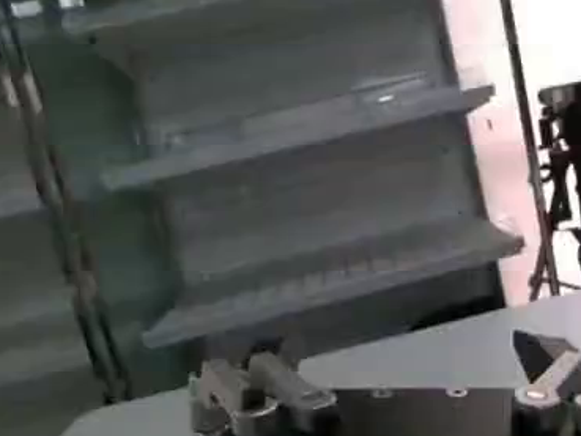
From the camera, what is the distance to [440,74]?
58.60 inches

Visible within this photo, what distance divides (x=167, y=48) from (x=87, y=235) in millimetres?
601

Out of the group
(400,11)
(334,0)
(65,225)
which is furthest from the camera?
(400,11)

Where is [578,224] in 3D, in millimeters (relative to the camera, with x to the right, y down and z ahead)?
(843, 19, 1406)

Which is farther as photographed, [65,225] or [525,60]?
[525,60]

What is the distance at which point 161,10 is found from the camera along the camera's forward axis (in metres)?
1.166

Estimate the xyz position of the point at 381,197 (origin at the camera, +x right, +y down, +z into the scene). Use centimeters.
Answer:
(27.2, -6.0, 150.7)

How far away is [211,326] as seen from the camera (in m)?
1.214

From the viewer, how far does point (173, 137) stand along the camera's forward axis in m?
1.555

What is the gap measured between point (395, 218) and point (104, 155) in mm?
785

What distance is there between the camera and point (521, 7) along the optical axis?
1603 millimetres

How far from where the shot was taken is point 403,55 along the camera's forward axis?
1490mm

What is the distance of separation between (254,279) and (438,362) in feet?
2.968

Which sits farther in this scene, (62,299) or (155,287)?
(62,299)

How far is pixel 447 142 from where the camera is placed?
4.845ft

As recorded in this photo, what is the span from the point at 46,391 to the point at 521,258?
1.442 meters

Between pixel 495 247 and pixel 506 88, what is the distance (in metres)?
0.644

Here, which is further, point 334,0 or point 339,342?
point 339,342

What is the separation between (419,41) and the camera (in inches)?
58.33

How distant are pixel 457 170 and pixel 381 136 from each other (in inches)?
9.77

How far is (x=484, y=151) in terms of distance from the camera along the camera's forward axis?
1.502m

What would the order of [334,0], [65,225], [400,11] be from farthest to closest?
[400,11] → [334,0] → [65,225]

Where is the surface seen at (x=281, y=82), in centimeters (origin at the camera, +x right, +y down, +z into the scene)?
(-2.0, -39.0, 151.9)
